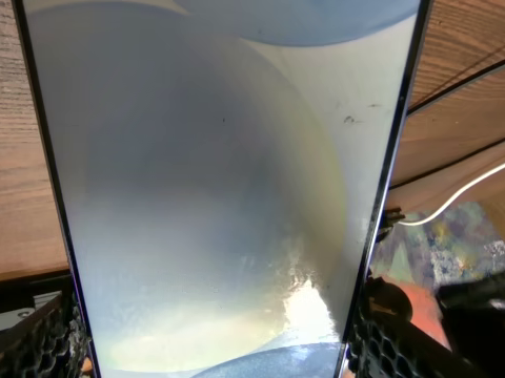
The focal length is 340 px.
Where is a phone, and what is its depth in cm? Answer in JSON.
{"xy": [219, 103], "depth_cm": 7.2}
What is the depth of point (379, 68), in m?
0.070
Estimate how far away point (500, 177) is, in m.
0.631
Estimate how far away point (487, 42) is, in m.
0.194
